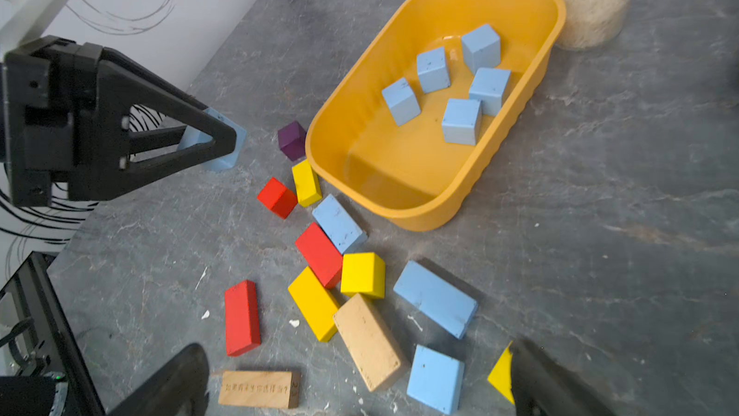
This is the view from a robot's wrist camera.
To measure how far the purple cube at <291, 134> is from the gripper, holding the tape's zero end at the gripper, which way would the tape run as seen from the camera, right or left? left
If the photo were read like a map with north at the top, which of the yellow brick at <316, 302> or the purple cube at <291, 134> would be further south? the yellow brick
